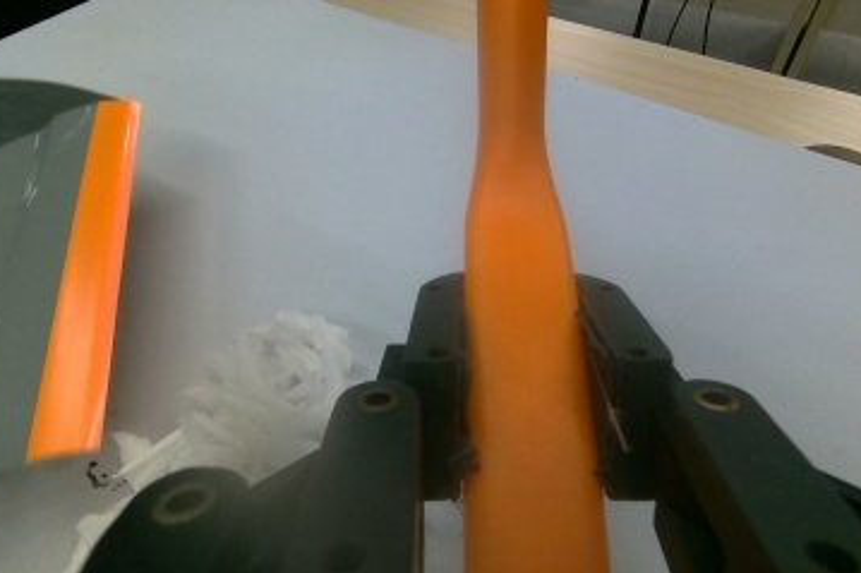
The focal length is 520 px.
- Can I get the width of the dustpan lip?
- roughly 1.9 centimeters
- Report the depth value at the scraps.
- roughly 19.5 centimeters
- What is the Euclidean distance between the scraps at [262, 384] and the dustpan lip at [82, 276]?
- roughly 7.4 centimeters
